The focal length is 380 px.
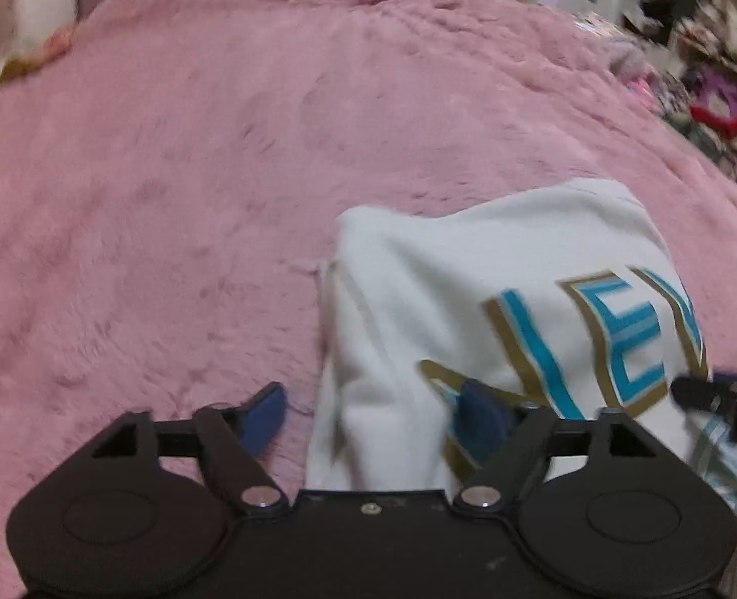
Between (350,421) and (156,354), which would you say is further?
(156,354)

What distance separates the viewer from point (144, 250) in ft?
0.73

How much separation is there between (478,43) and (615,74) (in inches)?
20.20

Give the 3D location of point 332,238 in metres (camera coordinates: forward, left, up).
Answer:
(0.243, 0.023, 0.040)

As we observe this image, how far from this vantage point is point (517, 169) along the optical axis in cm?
32.8

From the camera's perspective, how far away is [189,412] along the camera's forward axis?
161mm

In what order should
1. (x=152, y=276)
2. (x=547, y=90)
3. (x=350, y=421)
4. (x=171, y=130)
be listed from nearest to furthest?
(x=350, y=421) < (x=152, y=276) < (x=171, y=130) < (x=547, y=90)

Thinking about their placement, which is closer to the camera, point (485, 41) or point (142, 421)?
point (142, 421)

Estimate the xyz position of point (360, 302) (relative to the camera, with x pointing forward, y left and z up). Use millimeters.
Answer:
(165, 4, -1)

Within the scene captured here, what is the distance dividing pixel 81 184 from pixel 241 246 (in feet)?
0.75

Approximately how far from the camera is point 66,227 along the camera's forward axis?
24.3 centimetres

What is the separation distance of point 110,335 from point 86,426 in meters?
0.06

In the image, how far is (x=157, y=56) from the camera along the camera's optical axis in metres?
0.58

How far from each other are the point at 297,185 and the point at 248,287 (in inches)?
4.31

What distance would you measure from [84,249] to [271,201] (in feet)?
0.50

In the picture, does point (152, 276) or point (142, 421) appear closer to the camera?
point (142, 421)

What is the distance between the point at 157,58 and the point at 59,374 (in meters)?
0.72

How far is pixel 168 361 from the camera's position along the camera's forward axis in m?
0.18

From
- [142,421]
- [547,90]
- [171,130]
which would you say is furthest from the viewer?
[547,90]

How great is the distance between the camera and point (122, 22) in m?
0.99

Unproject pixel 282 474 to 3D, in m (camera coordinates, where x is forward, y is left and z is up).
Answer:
(0.139, 0.035, -0.071)

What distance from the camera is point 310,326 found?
19.9 centimetres

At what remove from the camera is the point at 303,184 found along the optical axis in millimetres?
284
